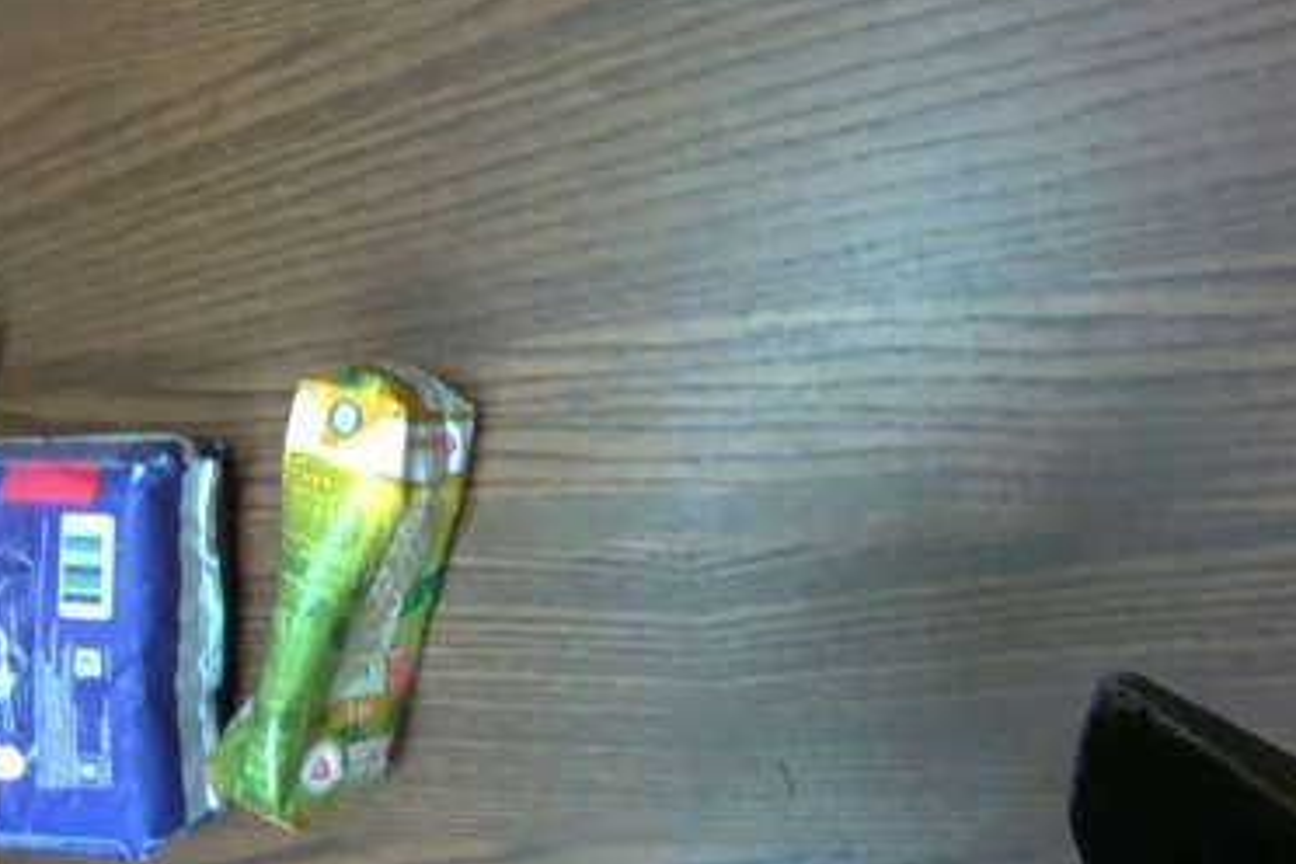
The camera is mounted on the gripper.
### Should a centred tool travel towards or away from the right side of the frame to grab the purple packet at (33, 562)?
away from

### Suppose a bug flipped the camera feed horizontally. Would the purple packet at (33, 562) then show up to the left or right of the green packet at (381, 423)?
right

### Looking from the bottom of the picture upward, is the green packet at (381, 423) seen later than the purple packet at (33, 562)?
yes

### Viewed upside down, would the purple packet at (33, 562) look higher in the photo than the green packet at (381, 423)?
yes

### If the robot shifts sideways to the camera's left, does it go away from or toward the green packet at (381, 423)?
toward

